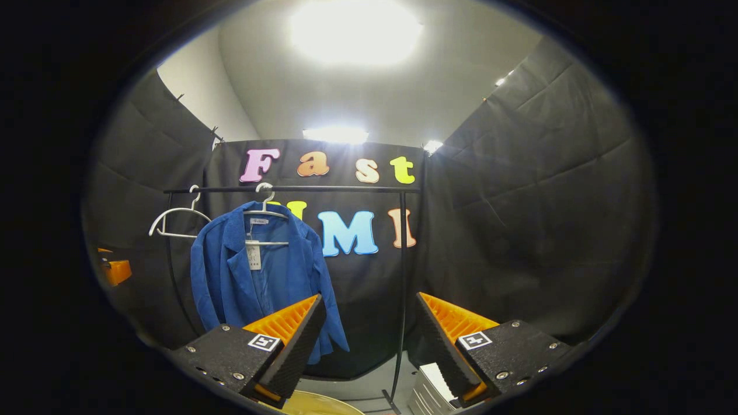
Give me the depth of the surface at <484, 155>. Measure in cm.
76.8 centimeters.
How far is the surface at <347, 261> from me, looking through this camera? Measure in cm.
106.4 centimeters.
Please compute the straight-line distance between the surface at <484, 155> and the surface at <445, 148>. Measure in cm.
43.7 centimeters.
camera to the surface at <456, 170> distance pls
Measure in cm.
103.3 centimeters.
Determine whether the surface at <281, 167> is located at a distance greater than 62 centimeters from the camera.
Yes.
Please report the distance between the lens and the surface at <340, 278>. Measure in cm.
100.6 centimeters.
